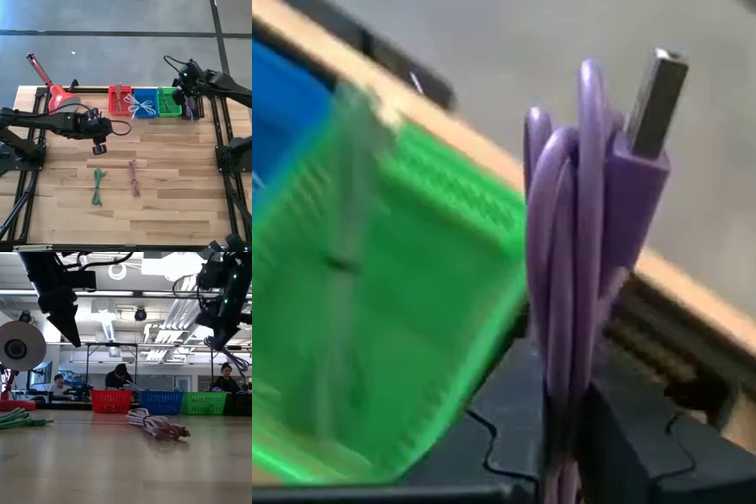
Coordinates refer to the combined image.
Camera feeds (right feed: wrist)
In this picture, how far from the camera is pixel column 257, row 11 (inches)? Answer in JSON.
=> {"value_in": 12.0}
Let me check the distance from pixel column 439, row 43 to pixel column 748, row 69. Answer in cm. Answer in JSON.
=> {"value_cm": 88.0}
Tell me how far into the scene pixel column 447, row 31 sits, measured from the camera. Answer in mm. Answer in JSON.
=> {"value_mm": 1370}
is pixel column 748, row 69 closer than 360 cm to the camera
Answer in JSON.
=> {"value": true}
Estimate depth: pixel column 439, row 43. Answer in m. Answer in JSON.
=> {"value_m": 1.355}
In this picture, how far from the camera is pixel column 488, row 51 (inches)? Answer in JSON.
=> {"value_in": 54.4}
